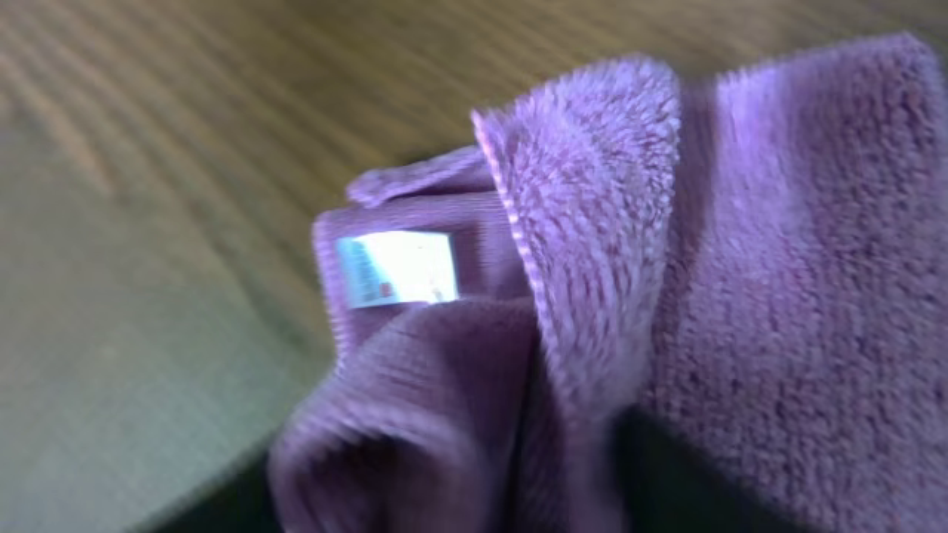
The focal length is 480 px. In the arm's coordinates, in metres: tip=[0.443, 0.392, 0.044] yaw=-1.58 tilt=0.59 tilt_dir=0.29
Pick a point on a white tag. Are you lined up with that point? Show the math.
White tag: pixel (396, 261)
Going straight down, the gripper lands at: (501, 403)
Offset right in the picture ≈ -0.024 m
Offset up in the picture ≈ 0.040 m
Picture right, in the arm's axes = (cos(yaw), sin(yaw)) = (cos(-1.58), sin(-1.58)) = (-0.009, -1.000)
Picture up, in the arm's axes = (-sin(yaw), cos(yaw)) = (1.000, -0.009)
Move = offset right × picture right + offset up × picture up = -0.024 × (-0.009, -1.000) + 0.040 × (1.000, -0.009) = (0.040, 0.024) m
Target = tip + move = (0.443, 0.392) + (0.040, 0.024) = (0.483, 0.416) m
Length of the move = √(0.040² + 0.024²) = 0.047 m
Lined up (within 0.02 m)? 0.047 ≥ 0.02, so no
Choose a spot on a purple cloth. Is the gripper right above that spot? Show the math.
Purple cloth: pixel (696, 227)
Going straight down, the gripper lands at: (501, 403)
Offset right in the picture ≈ 0.053 m
Offset up in the picture ≈ 0.048 m
Picture right, in the arm's axes = (cos(yaw), sin(yaw)) = (cos(-1.58), sin(-1.58)) = (-0.009, -1.000)
Picture up, in the arm's axes = (-sin(yaw), cos(yaw)) = (1.000, -0.009)
Move = offset right × picture right + offset up × picture up = 0.053 × (-0.009, -1.000) + 0.048 × (1.000, -0.009) = (0.048, -0.053) m
Target = tip + move = (0.443, 0.392) + (0.048, -0.053) = (0.491, 0.339) m
Length of the move = √(0.048² + (-0.053)²) = 0.072 m
Lined up (within 0.02 m)? 0.072 ≥ 0.02, so no
